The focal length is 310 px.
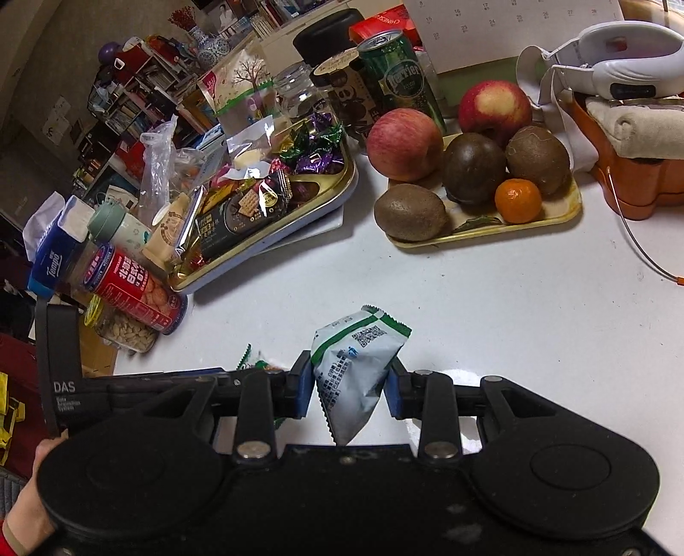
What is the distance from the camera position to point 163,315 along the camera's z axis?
408 millimetres

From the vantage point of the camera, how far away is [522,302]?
0.718ft

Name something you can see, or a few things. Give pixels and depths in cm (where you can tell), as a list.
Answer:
- green Perrier can (398, 81): 28.3 cm
- orange box (641, 188)
- fruit tray (573, 210): 21.5 cm

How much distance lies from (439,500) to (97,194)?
3569 millimetres

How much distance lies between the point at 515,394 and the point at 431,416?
0.03 m

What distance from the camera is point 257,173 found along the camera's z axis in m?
0.36

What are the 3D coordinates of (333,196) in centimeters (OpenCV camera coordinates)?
(-1.7, -8.4, 31.6)

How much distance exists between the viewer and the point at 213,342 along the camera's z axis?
369mm

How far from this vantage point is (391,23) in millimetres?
418

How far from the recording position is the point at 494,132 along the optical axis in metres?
0.25

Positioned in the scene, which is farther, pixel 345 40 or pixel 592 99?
pixel 345 40

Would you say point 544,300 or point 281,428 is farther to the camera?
point 281,428

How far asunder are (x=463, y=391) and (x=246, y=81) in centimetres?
57.8

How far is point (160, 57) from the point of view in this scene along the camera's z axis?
69.65 inches

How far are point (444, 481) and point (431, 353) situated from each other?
0.20m

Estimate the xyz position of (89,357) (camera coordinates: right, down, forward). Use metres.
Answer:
(-1.588, 0.475, 1.417)

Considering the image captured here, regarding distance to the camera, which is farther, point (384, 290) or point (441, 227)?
point (384, 290)

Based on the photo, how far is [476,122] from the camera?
253mm
